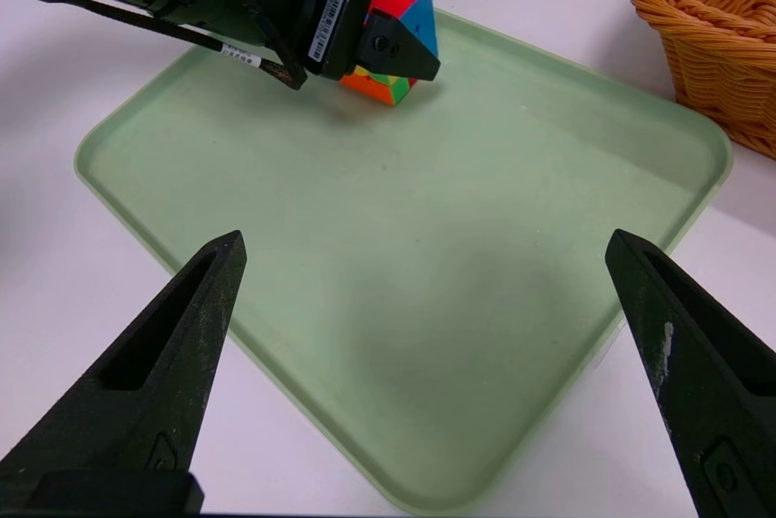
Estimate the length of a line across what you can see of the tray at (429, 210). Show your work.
Actual size ≈ 27.1 cm
Opposite edges: (248, 352), (547, 53)
Size in the image = √((547 − 248)² + (352 − 53)²) = 423 px
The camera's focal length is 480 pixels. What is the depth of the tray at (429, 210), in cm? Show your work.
Distance = focal length × actual size / size in the image = 480 × 27.1 / 423 = 30.8 cm
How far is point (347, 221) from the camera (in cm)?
29.5
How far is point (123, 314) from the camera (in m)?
0.30
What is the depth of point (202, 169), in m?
0.34
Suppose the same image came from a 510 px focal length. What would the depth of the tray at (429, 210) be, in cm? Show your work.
Distance = focal length × actual size / size in the image = 510 × 27.1 / 423 = 32.7 cm
